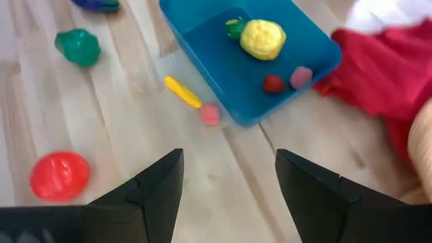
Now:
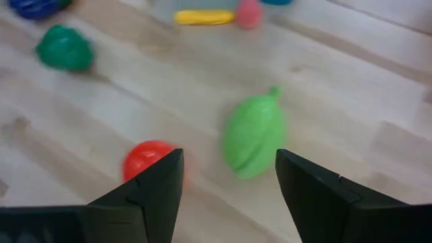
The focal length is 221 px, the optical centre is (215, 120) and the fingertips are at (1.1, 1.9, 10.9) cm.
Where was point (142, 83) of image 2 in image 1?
[111, 106]
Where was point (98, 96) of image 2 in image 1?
[76, 92]
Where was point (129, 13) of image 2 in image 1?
[143, 52]
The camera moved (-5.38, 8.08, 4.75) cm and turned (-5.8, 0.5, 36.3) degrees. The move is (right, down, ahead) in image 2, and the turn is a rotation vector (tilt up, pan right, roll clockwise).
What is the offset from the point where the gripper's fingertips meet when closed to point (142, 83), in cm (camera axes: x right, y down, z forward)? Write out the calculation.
Match in image 1: (111, 106)
Lens distortion: small
Without the rotation = (111, 106) rotated by (5.8, -0.5, -36.3) degrees = (114, 150)
Shift in y = 150 − 83 = 67 px
Pixels from centre = 150 − 120 = 30 px
Depth = (focal length × move down − pixels from centre × move ahead) ÷ shift = (221 × 8.08 − 30 × 4.75) ÷ 67 = (1785.68 − 142.5) ÷ 67 = 1643.18 ÷ 67 = 24.5 cm
Right of the camera = (x − centre x) × depth ÷ focal length = (142 − 215) × 24.5 ÷ 221 = -8.1 cm
Down from the camera = (y − centre y) × depth ÷ focal length = (83 − 120) × 24.5 ÷ 221 = -4.1 cm
Offset = (right, down, depth) − fingertips = (-8.1, -4.1, 24.5) − (1.1, 1.9, 10.9) = (-9.2, -6.0, 13.6) cm
If I closed now, would that point be between the fingertips? no
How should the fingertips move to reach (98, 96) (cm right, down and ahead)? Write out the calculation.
Match in image 1: (76, 92)
Lens distortion: small
Without the rotation = (76, 92) rotated by (5.8, -0.5, -36.3) degrees = (77, 160)
Shift in y = 160 − 96 = 64 px
Pixels from centre = 160 − 120 = 40 px
Depth = (focal length × move down − pixels from centre × move ahead) ÷ shift = (221 × 8.08 − 40 × 4.75) ÷ 64 = (1785.68 − 190) ÷ 64 = 1595.68 ÷ 64 = 24.9 cm
Right of the camera ≈ -13.3 cm
Down from the camera ≈ -2.7 cm
Offset = (right, down, depth) − fingertips = (-13.3, -2.7, 24.9) − (1.1, 1.9, 10.9) = (-14.4, -4.6, 14.0) cm
If I closed now, would that point be between the fingertips? no
